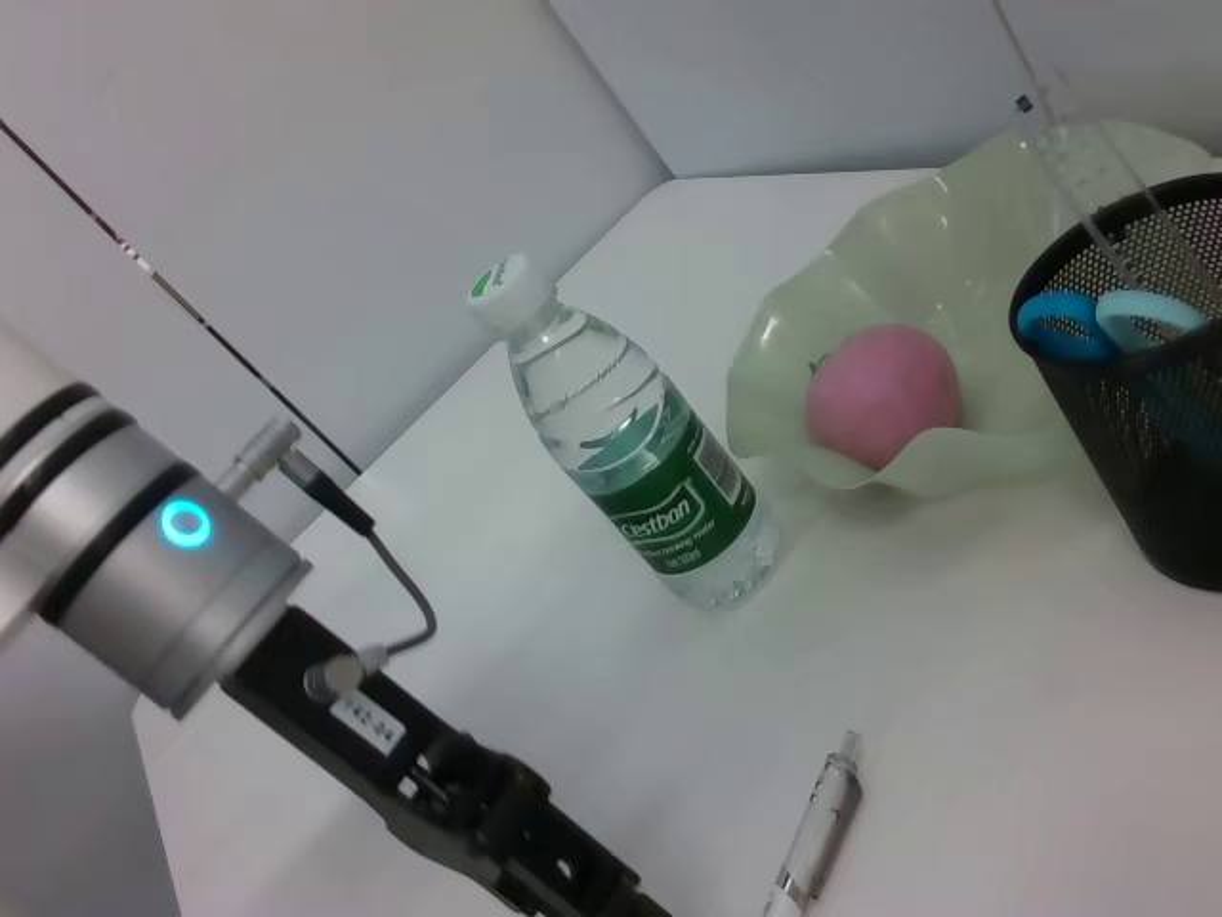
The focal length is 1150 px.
Measuring distance in pixels from the image's bottom edge, which of the bottle located at 631,444 or the pen located at 816,837 is closer?
Answer:
The pen.
If the picture were reflected across its vertical centre line, is the bottle located at 631,444 then to the right or left of the pen located at 816,837?
Answer:
Right.
Going straight to the pen located at 816,837 from the bottle located at 631,444, does the wrist move toward the image's left or right side?
Answer:
Right.
